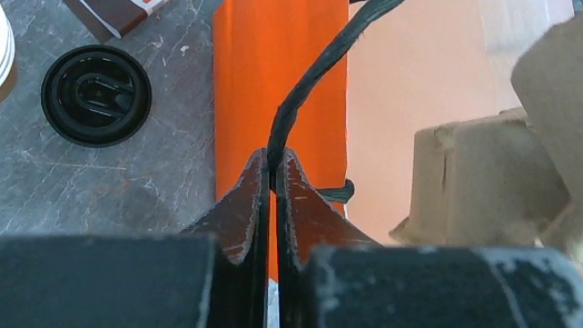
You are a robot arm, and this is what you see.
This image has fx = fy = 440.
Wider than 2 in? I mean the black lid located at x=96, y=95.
yes
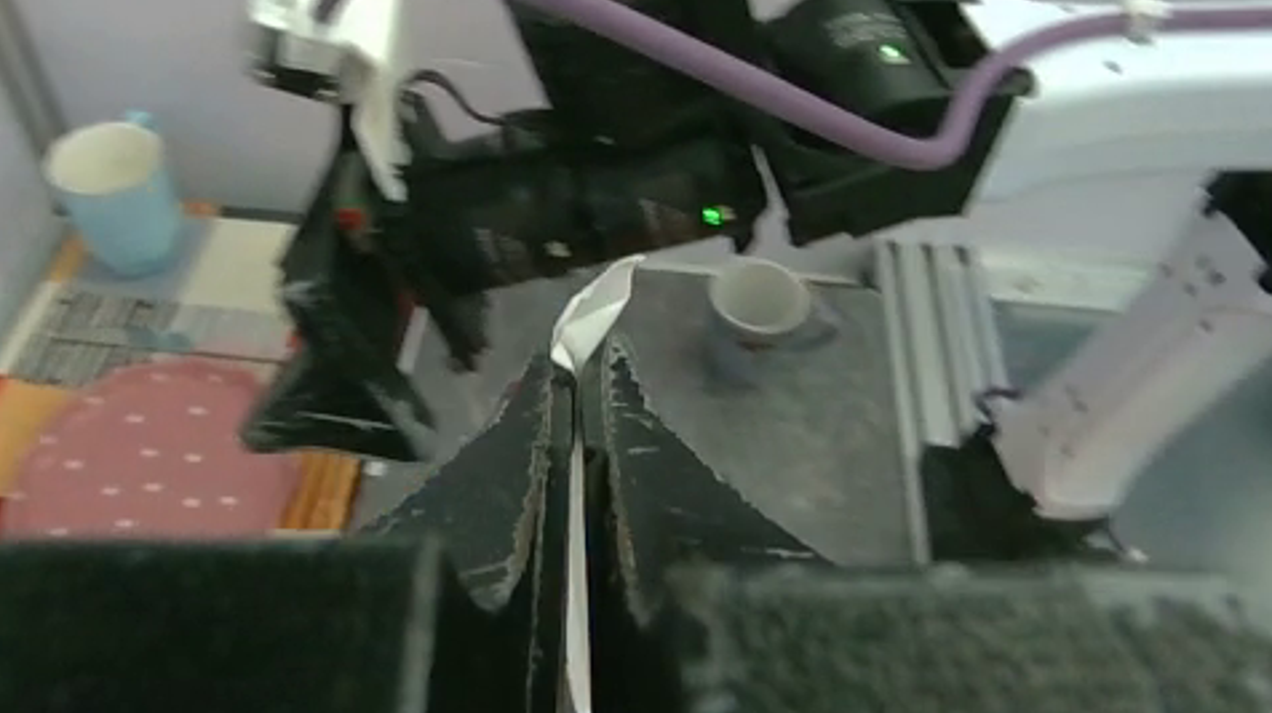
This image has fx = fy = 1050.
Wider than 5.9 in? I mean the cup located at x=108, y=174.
no
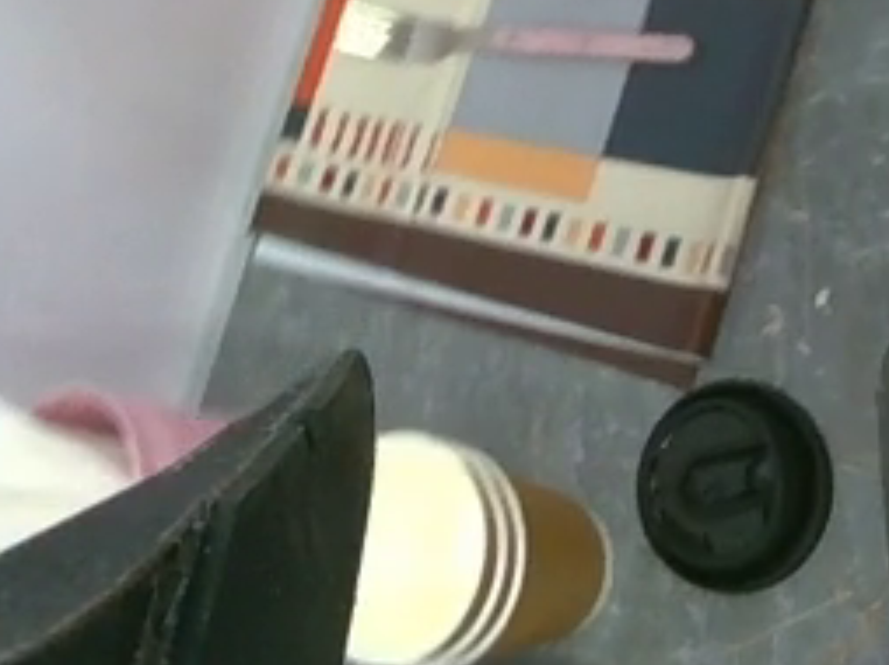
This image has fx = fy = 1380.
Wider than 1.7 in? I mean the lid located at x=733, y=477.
yes
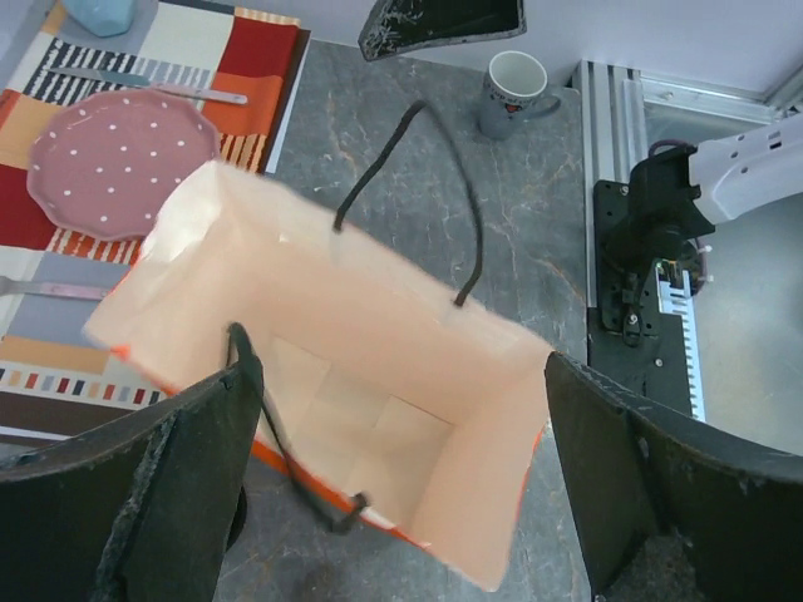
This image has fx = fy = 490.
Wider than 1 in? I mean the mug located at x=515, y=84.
yes
